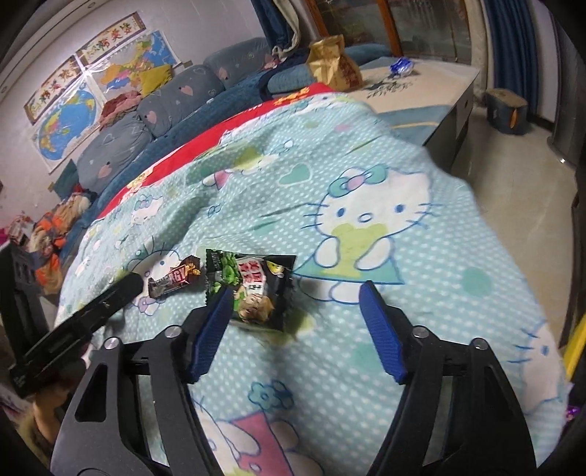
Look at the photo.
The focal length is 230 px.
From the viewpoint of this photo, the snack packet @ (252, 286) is 13.7 cm away.
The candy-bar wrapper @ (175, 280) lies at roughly 17.8 cm from the camera.
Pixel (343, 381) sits 9.6 cm from the camera.
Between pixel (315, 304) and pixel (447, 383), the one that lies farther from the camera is pixel (315, 304).
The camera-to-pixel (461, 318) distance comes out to 9.0 cm.
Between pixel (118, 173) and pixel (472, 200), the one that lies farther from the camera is pixel (118, 173).
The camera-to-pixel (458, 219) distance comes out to 12.7 cm.
